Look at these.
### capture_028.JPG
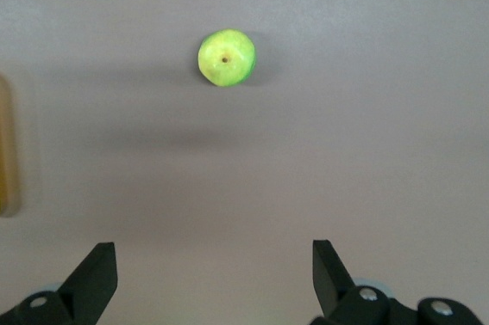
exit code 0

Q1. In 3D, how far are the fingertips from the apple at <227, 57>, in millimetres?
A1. 321

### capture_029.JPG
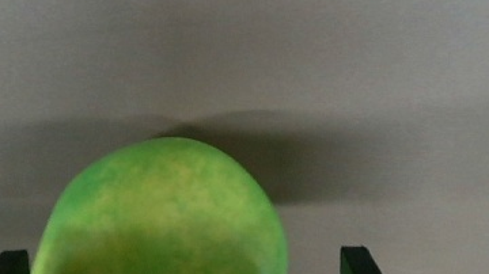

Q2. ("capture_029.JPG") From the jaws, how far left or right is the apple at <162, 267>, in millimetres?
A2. left 5

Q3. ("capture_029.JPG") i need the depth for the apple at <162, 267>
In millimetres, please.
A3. 143

